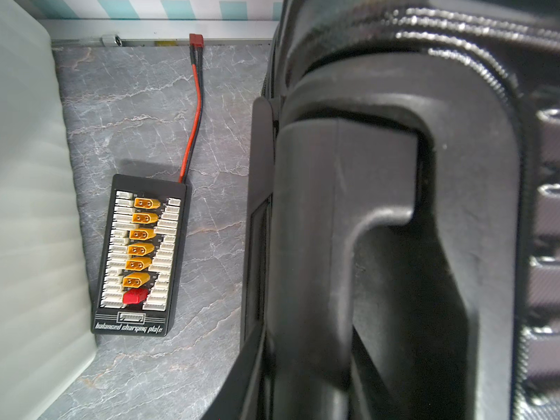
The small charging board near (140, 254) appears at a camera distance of 23.2 centimetres.
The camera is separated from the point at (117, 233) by 23.5 centimetres.
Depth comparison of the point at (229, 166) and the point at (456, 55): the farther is the point at (229, 166).
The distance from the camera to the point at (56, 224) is 20.9 centimetres.
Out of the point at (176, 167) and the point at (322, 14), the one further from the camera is the point at (176, 167).
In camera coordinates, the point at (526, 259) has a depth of 6.3 centimetres.
